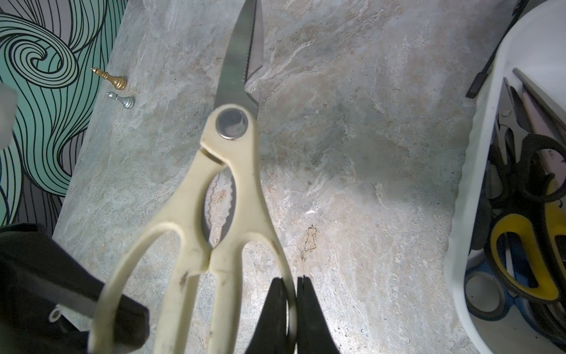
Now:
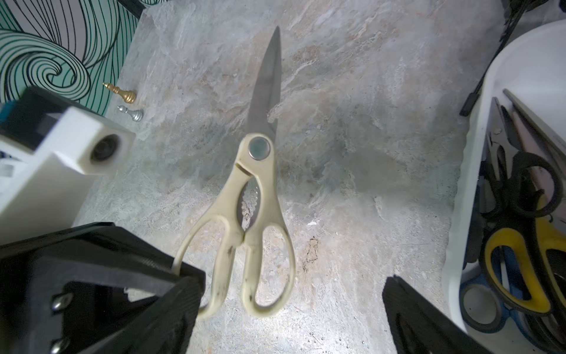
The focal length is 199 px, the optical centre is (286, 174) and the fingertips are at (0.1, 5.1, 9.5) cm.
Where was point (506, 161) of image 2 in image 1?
[515, 144]
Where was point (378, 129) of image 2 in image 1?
[380, 113]
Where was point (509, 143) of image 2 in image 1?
[518, 126]
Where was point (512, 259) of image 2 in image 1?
[518, 245]
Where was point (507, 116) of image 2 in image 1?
[517, 97]
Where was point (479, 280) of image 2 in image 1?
[483, 267]
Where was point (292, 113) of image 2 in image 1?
[289, 98]
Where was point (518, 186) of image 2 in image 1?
[527, 171]
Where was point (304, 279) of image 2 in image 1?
[302, 268]
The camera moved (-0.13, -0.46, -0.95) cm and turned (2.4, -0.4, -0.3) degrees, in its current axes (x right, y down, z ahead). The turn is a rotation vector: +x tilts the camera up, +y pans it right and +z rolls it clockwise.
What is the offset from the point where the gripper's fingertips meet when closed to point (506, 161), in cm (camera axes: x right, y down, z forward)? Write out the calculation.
In image 1: (515, 144)
Lens distortion: small
With the camera's turn undone = (515, 144) rotated by (-2.4, 0.4, 0.3) degrees = (517, 153)
Parallax in x = 517 - 506 = 11 px
Pixels from centre = 517 - 286 = 231 px
Depth = (focal length * move right - pixels from centre * move ahead) / parallax = (199 * (-0.13) - 231 * (-0.95)) / 11 = (-25.87 - (-219.45)) / 11 = 193.58 / 11 = 17.6 cm
Right of the camera = (x - centre x) * depth / focal length = (506 - 286) * 17.6 / 199 = 19.5 cm
Down from the camera = (y - centre y) * depth / focal length = (161 - 174) * 17.6 / 199 = -1.1 cm
Offset = (right, down, depth) - fingertips = (19.5, -1.1, 17.6) - (0.1, 5.1, 9.5) = (19.4, -6.2, 8.1) cm
Is that point where the fingertips would close? no
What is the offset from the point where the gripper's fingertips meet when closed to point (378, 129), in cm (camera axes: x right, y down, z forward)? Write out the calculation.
In image 1: (380, 113)
Lens distortion: small
With the camera's turn undone = (380, 113) rotated by (-2.4, 0.4, 0.3) degrees = (381, 122)
Parallax in y = 122 - 129 = -7 px, too small to triangulate
Estimated depth: about 23.9 cm
Right of the camera: about 11.0 cm
Down from the camera: about -5.0 cm
Offset = (right, down, depth) - fingertips = (11.0, -5.0, 23.9) - (0.1, 5.1, 9.5) = (10.9, -10.1, 14.4) cm
Is that point where the fingertips would close? no
